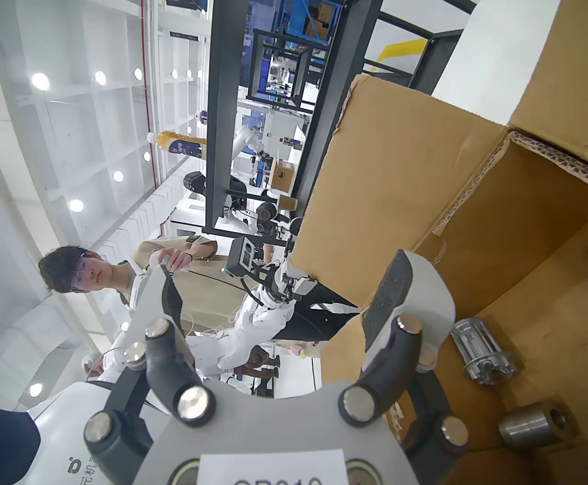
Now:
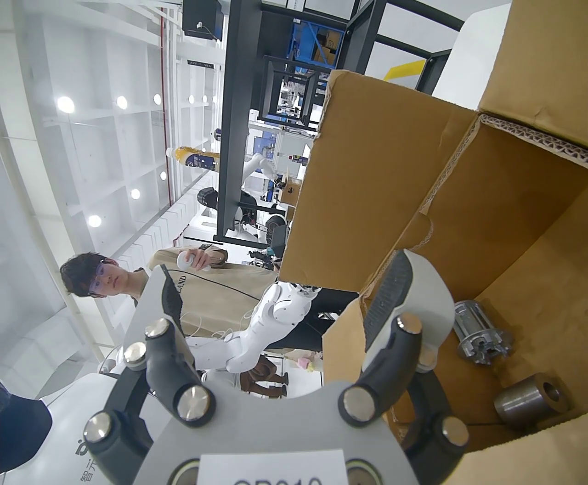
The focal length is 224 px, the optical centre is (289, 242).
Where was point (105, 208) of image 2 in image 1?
[87, 191]
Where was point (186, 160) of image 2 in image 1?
[170, 146]
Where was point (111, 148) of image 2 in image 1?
[90, 127]
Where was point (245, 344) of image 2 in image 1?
[235, 343]
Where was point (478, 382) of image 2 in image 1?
[481, 403]
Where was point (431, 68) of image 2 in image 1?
[432, 49]
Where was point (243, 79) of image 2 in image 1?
[231, 56]
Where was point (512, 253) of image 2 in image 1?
[525, 272]
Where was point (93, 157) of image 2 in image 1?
[71, 138]
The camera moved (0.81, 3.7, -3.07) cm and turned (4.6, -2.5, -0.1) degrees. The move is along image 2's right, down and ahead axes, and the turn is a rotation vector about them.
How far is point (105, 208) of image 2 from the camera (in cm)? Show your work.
Match in image 1: (87, 191)
Lens distortion: too large to triangulate
Depth ≈ 421.9 cm
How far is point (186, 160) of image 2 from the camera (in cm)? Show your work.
Match in image 1: (170, 146)
Lens distortion: small
Without the rotation = (170, 146) rotated by (-4.6, 2.5, 0.1) degrees = (186, 168)
Disparity in y = 168 - 160 = 8 px, too small to triangulate
Depth ≈ 72.5 cm
